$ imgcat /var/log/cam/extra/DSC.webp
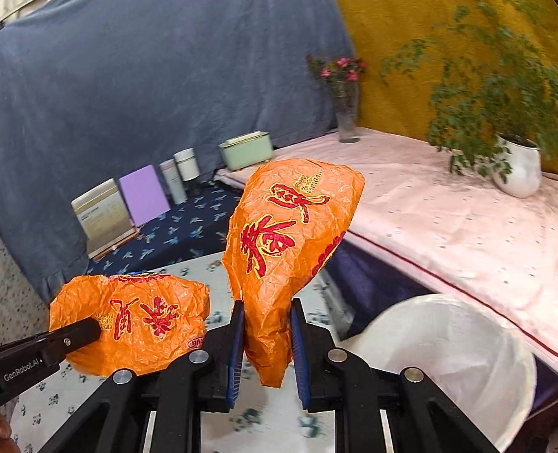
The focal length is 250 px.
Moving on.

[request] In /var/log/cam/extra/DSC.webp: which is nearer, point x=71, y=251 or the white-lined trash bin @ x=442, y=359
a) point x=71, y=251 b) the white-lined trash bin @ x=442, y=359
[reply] b)
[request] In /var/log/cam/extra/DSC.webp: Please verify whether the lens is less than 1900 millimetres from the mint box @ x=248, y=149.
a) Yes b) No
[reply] a)
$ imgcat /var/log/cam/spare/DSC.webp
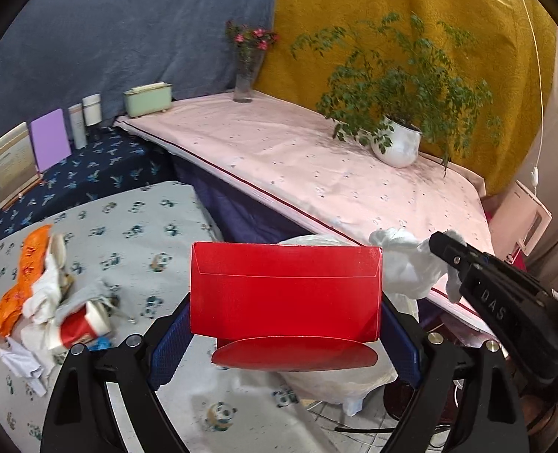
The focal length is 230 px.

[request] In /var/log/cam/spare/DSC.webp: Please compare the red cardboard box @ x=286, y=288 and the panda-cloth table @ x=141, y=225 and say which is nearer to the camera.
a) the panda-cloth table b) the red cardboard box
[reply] b)
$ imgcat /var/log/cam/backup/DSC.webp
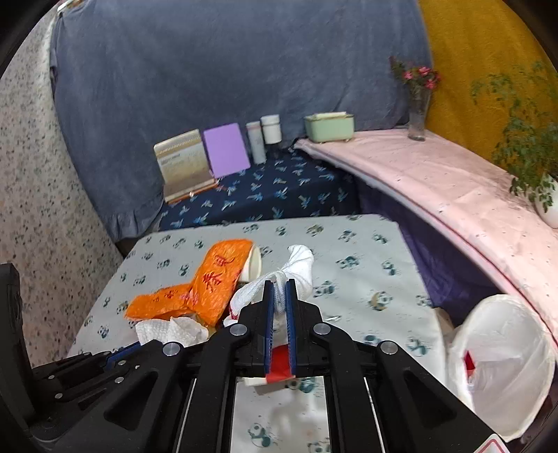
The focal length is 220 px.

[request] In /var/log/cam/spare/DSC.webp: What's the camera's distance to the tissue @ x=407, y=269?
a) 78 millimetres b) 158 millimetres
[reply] b)
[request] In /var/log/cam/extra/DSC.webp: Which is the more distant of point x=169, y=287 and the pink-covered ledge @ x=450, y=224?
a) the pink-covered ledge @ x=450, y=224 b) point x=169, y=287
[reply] a)
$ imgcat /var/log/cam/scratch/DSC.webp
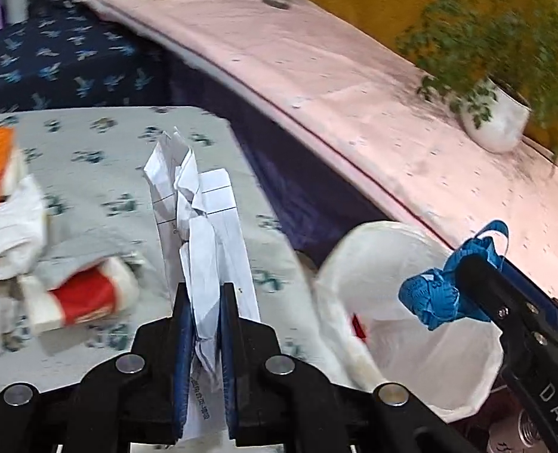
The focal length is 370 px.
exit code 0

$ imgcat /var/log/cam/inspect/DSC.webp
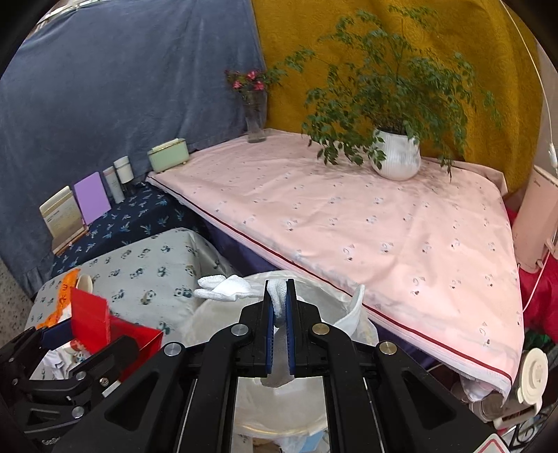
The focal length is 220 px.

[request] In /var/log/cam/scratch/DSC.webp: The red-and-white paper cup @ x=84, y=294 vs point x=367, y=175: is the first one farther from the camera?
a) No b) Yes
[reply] a)
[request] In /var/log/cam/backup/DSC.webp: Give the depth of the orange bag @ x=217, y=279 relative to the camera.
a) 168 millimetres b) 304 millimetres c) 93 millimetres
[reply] b)
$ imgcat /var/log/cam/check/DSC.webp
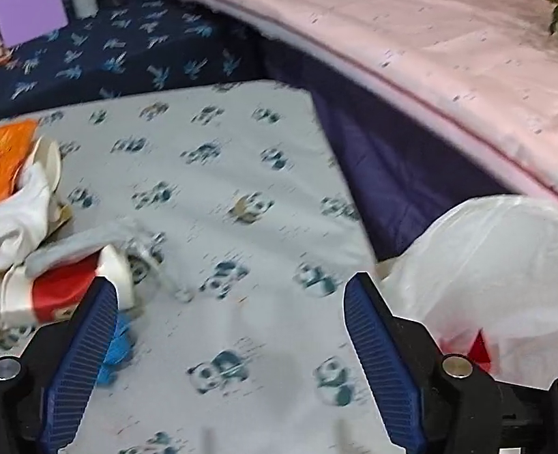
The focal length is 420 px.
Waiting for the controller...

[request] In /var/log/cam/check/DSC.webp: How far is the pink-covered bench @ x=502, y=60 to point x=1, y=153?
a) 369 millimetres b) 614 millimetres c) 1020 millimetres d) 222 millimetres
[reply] b)
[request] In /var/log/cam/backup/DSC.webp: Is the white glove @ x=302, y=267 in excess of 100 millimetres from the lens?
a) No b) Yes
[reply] b)
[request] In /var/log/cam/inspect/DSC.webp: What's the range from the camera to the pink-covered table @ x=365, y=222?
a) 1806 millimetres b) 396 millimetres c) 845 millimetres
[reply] b)
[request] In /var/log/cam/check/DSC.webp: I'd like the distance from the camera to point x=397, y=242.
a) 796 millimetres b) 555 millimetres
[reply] a)
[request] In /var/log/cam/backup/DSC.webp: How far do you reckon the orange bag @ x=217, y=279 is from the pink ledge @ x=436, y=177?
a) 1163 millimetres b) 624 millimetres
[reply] b)
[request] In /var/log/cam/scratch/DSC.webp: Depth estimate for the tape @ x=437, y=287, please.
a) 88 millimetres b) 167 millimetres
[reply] b)
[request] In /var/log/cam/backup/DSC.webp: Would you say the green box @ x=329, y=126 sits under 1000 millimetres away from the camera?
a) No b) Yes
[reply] b)
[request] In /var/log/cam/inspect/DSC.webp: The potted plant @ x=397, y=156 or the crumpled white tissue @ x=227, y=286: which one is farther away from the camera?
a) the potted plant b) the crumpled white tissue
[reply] a)
